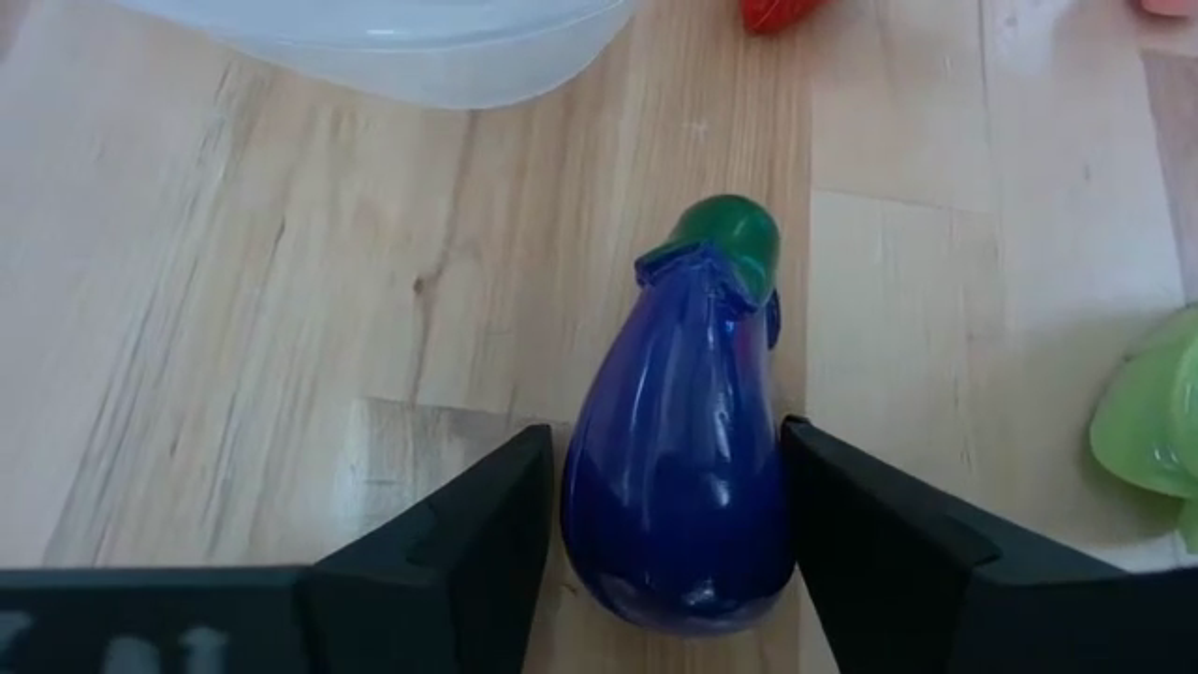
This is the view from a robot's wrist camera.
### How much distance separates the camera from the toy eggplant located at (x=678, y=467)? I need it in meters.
0.085 meters

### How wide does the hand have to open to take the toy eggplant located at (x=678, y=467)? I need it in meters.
0.030 meters

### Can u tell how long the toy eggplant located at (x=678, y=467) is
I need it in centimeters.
6.0 centimeters

